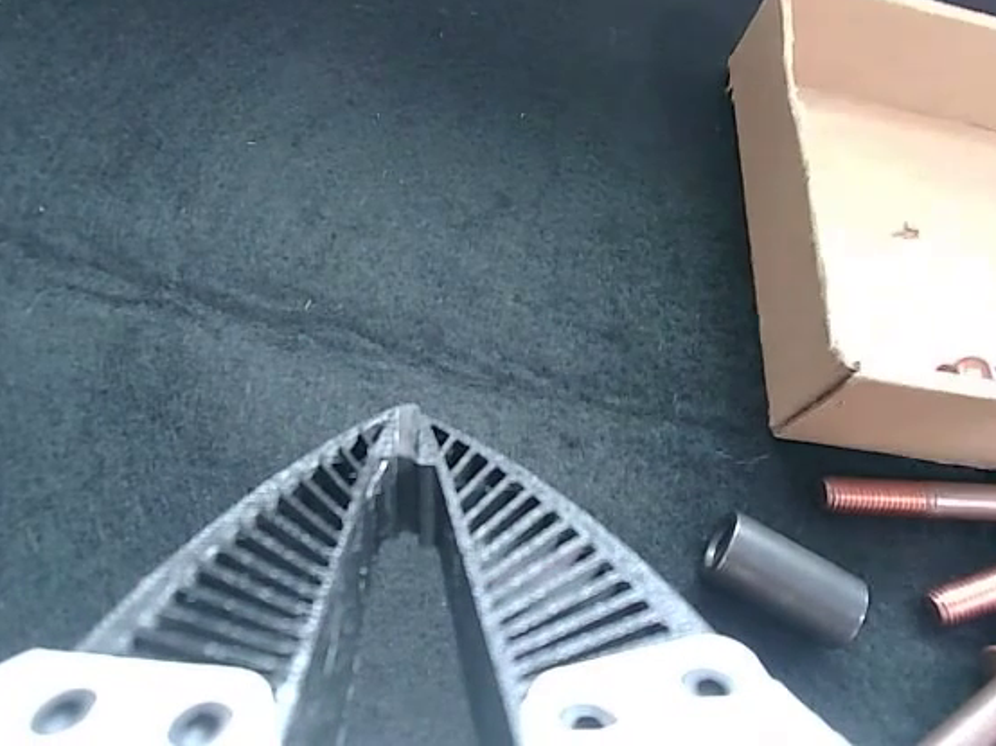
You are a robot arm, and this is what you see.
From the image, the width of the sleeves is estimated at 1.5 cm.
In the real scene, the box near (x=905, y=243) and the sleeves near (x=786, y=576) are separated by 13.2 cm, point to point.
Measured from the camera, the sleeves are 16.6 cm away.
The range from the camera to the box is 25.2 cm.
